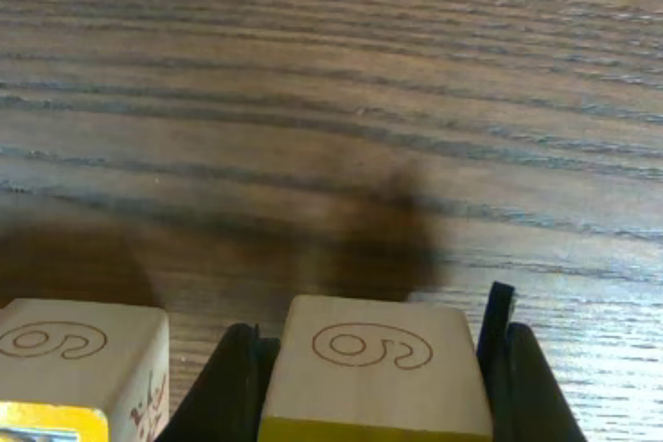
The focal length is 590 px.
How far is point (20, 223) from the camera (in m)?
0.109
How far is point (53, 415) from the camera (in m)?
0.075
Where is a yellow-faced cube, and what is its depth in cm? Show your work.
Location: (378, 399)
Edges: (270, 383), (482, 383)
Size in the image = 482 - 270 = 212 px
Real size ≈ 2.5 cm
Depth = focal length * real size / size in the image = 590 * 2.5 / 212 = 7.0 cm
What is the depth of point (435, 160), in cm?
10.8
